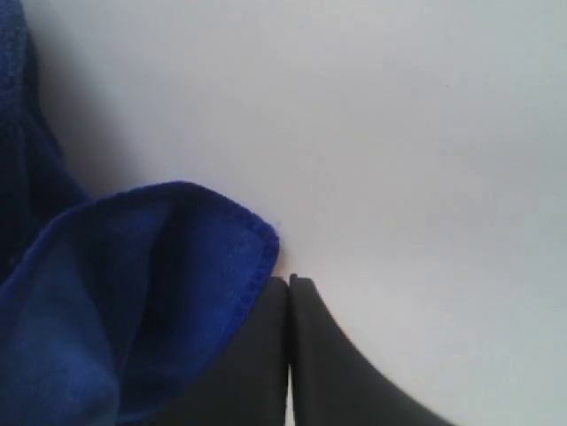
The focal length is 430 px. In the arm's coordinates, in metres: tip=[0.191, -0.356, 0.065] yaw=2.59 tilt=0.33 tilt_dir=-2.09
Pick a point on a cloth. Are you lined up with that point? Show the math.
Cloth: pixel (128, 288)
Spot straight below the gripper: (287, 279)
Error right in the image ≈ -0.057 m
Error up in the image ≈ -0.003 m
Image right, in the arm's axes = (cos(yaw), sin(yaw)) = (cos(2.59), sin(2.59)) = (-0.852, 0.524)
Image up, in the arm's axes = (-sin(yaw), cos(yaw)) = (-0.524, -0.852)
Move = error right · image right + error up · image up = -0.057 · (-0.852, 0.524) + (-0.003) · (-0.524, -0.852) = (0.050, -0.027) m
Goal = tip + move = (0.191, -0.356) + (0.050, -0.027) = (0.241, -0.383) m
Length of the move = √(0.050² + (-0.027)²) = 0.057 m
Lined up (within 0.02 m)? 0.057 ≥ 0.02, so no
